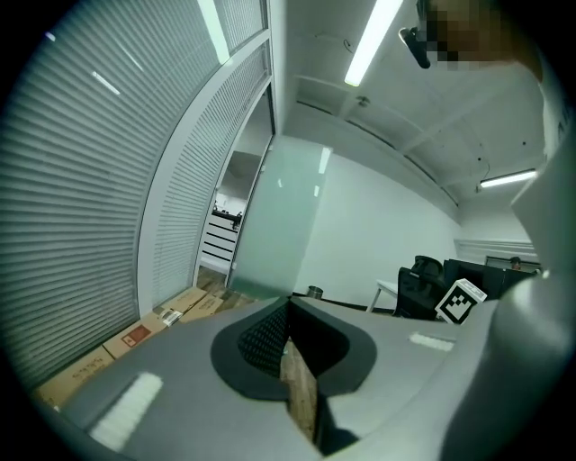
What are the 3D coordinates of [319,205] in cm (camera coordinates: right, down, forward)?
(46.5, -36.9, 200.4)

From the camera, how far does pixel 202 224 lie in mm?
817

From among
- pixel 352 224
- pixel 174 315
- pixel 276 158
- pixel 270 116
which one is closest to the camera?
pixel 174 315

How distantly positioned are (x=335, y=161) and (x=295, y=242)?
4.913ft

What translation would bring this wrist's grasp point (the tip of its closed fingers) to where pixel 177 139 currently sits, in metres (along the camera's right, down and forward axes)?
(-0.460, -0.426, 0.288)

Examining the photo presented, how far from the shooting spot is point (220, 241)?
2216 mm

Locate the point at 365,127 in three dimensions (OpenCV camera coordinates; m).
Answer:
(1.660, -2.205, 2.254)

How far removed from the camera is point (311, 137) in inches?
83.14

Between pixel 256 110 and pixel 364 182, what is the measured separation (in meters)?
1.963

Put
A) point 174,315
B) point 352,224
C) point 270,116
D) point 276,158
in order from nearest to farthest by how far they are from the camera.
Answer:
point 174,315 → point 270,116 → point 276,158 → point 352,224

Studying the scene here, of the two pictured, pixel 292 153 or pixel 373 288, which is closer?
pixel 292 153

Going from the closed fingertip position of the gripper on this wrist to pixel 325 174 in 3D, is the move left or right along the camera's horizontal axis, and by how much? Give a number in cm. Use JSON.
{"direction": "right", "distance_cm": 53.2}

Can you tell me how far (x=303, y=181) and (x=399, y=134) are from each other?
252.9cm

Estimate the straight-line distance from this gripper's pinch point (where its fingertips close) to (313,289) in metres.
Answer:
2.096

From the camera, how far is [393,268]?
206.0cm

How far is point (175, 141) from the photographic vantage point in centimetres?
39.1

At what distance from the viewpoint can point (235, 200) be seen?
232.2 cm

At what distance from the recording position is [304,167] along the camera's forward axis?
1.837 metres

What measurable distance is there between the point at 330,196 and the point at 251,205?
1.200m

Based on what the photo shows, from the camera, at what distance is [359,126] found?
7.397ft

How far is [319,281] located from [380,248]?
1.203 m

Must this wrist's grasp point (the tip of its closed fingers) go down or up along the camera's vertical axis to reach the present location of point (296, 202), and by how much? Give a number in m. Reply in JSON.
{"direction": "up", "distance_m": 0.434}

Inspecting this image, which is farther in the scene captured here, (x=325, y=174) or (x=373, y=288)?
(x=373, y=288)

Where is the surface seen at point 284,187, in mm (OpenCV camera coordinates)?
(-49, -584, 1816)

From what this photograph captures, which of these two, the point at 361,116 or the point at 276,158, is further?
the point at 361,116

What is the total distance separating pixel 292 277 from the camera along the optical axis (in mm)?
1749

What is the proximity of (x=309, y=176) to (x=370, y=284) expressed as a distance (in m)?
2.076
